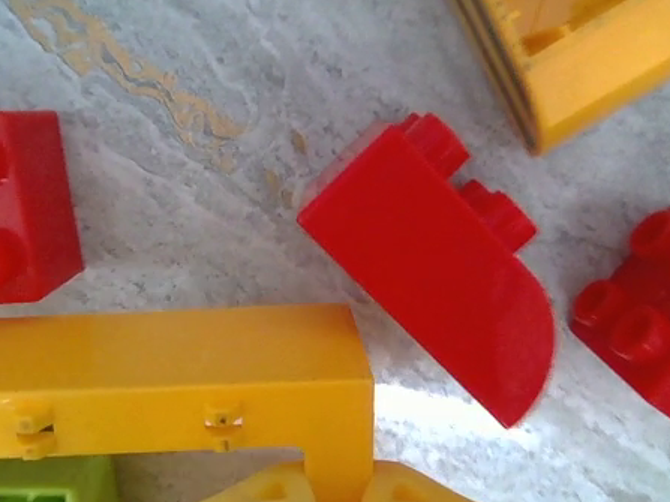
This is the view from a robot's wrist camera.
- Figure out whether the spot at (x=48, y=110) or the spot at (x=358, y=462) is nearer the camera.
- The spot at (x=358, y=462).
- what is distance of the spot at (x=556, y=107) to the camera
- 0.091 meters.
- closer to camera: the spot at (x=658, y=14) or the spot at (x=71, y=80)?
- The spot at (x=658, y=14).
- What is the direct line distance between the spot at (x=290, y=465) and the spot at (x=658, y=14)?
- 0.086 meters.
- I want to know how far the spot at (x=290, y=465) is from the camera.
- 0.087 meters.
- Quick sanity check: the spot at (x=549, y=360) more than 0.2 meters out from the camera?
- No.
